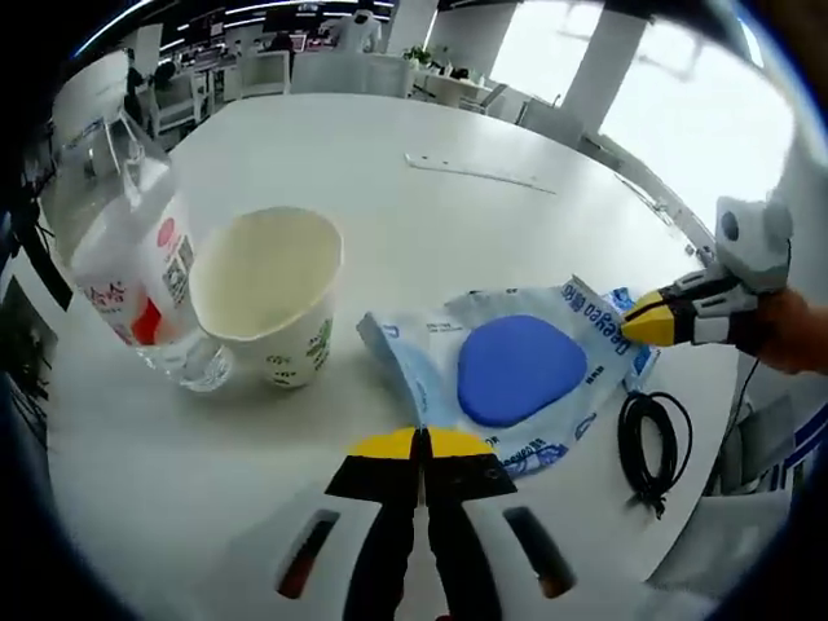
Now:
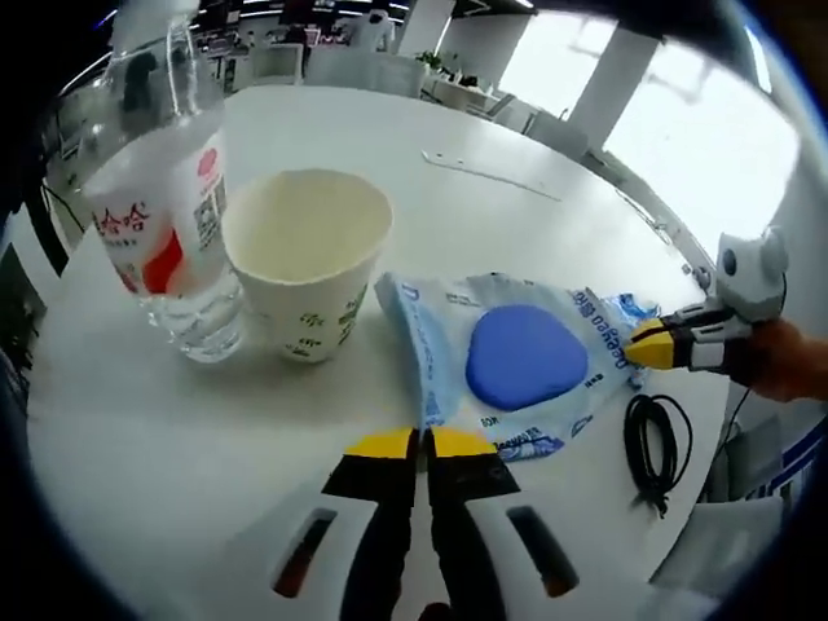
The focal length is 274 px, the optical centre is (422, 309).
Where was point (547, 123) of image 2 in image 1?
[541, 111]
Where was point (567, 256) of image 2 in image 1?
[559, 253]
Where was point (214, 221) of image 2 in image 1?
[183, 279]
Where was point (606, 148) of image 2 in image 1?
[601, 131]
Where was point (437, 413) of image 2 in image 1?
hidden
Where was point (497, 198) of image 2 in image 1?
[484, 197]
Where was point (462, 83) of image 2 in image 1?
[453, 76]
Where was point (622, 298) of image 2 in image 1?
[616, 293]
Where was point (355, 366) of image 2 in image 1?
[335, 388]
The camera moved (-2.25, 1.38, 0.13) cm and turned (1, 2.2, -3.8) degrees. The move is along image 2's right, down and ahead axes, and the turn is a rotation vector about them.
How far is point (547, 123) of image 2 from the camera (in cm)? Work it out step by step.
Same point in image 1: (541, 111)
Lens distortion: too large to triangulate
Depth by eye ≈ 165.8 cm
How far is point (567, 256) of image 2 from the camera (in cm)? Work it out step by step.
Same point in image 1: (559, 253)
Lens distortion: too large to triangulate
Depth by eye ≈ 31.3 cm
